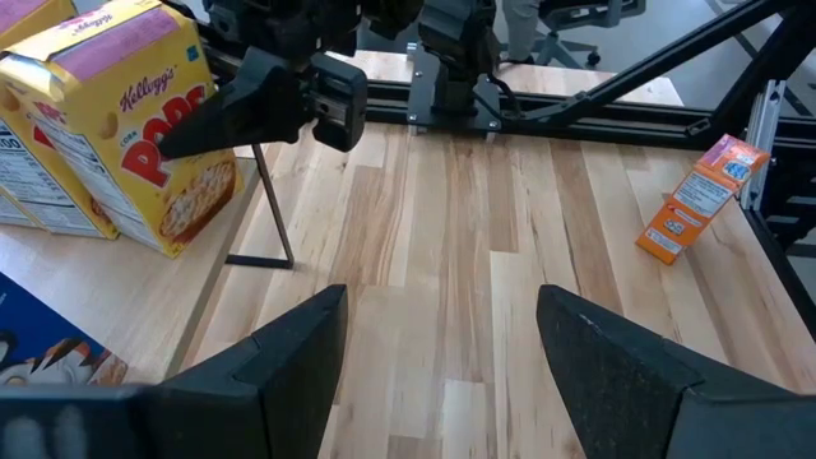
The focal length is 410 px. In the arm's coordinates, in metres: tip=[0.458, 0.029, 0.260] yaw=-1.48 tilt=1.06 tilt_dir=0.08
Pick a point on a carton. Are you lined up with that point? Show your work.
Carton: at (109, 77)
Going straight down, the gripper lands: below the image
Gap right in the image ≈ -0.141 m
Gap up in the image ≈ 0.109 m
Image right, in the arm's axes = (cos(yaw), sin(yaw)) = (cos(-1.48), sin(-1.48)) = (0.091, -0.996)
Image up, in the arm's axes = (-sin(yaw), cos(yaw)) = (0.996, 0.091)
Move = gap right × image right + gap up × image up = -0.141 × (0.091, -0.996) + 0.109 × (0.996, 0.091) = (0.096, 0.150) m
Goal = tip + move = (0.458, 0.029) + (0.096, 0.150) = (0.554, 0.179) m
Distance to move = √(0.096² + 0.150²) = 0.178 m
Lined up (within 0.02 m)? 0.178 ≥ 0.02, so no
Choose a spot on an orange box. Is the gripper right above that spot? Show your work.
Orange box: at (727, 166)
Going straight down, the gripper lands: below the image
Gap right in the image ≈ 0.278 m
Gap up in the image ≈ 0.229 m
Image right, in the arm's axes = (cos(yaw), sin(yaw)) = (cos(-1.48), sin(-1.48)) = (0.091, -0.996)
Image up, in the arm's axes = (-sin(yaw), cos(yaw)) = (0.996, 0.091)
Move = gap right × image right + gap up × image up = 0.278 × (0.091, -0.996) + 0.229 × (0.996, 0.091) = (0.253, -0.256) m
Goal = tip + move = (0.458, 0.029) + (0.253, -0.256) = (0.711, -0.227) m
Distance to move = √(0.253² + (-0.256)²) = 0.360 m
Lined up (within 0.02 m)? 0.360 ≥ 0.02, so no
